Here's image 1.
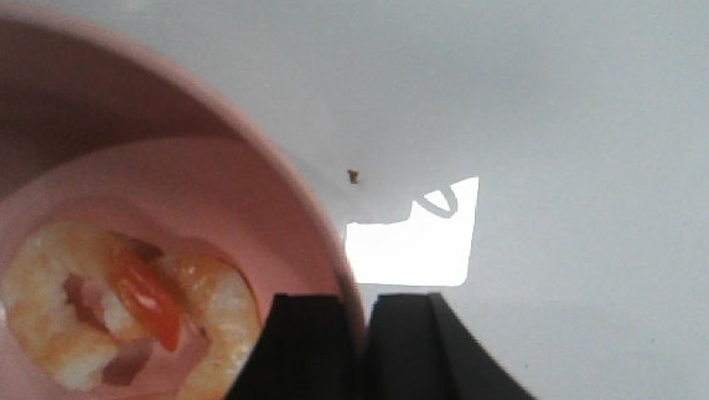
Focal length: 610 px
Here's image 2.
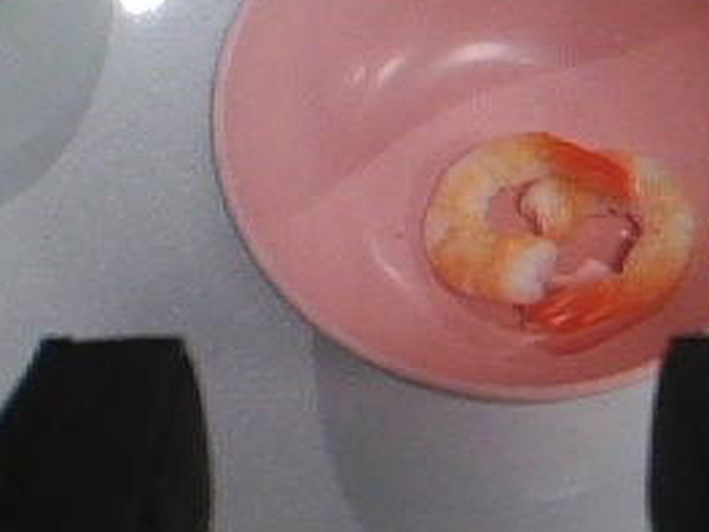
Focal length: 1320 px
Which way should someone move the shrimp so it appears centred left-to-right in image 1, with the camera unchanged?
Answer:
Right.
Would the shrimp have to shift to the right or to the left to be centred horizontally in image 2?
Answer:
Left.
